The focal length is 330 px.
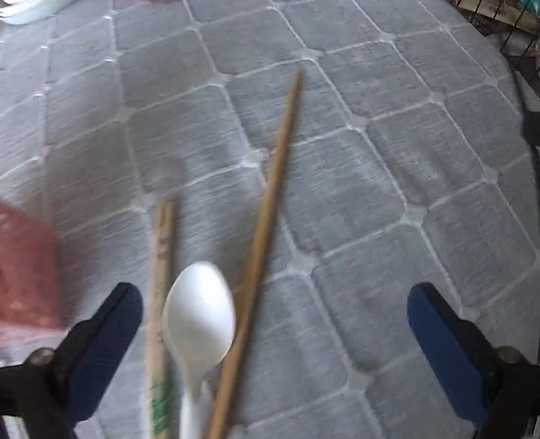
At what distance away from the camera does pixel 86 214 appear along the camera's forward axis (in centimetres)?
18.4

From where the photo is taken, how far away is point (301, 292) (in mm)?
168

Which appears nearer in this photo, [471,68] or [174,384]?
[174,384]

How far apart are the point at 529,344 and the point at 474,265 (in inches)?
2.68

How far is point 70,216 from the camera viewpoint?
18.3cm

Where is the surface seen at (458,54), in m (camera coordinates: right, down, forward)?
(0.165, -0.141, 0.227)

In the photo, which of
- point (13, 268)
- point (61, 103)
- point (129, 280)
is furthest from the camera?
point (61, 103)

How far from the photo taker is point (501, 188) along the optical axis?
18.4 cm

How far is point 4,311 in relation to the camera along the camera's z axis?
0.367ft

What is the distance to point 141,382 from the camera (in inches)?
6.00

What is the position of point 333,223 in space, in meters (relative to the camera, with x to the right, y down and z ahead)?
(0.035, 0.003, 0.181)

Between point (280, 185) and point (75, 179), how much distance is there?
0.136 metres

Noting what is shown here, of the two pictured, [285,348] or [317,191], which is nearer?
[285,348]

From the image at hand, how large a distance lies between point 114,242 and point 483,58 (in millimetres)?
327

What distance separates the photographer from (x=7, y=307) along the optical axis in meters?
0.115

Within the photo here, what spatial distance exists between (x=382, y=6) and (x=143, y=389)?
13.66 inches

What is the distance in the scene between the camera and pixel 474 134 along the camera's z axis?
0.200 meters

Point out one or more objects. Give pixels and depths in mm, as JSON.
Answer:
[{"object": "bare wooden chopstick", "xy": [261, 244], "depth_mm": 175}, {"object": "white plastic spoon", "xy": [198, 330], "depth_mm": 156}, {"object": "grey quilted tablecloth", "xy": [342, 126], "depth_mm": 203}]
